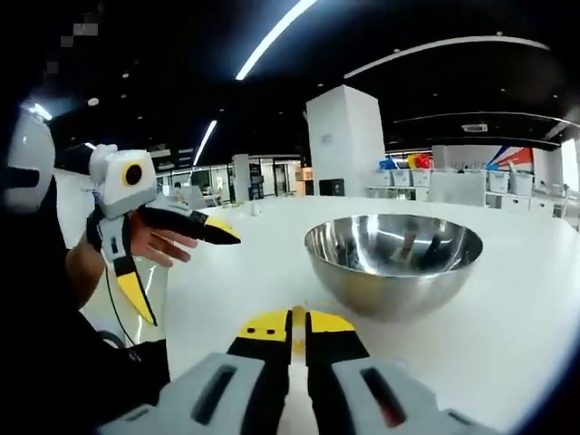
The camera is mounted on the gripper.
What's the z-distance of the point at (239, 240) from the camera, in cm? about 22 cm
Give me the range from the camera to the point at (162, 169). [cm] about 522 cm
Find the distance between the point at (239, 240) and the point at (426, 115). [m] about 5.45 m
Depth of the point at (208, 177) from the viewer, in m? about 5.92 m
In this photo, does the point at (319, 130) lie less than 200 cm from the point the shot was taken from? no
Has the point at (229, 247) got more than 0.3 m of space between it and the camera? yes
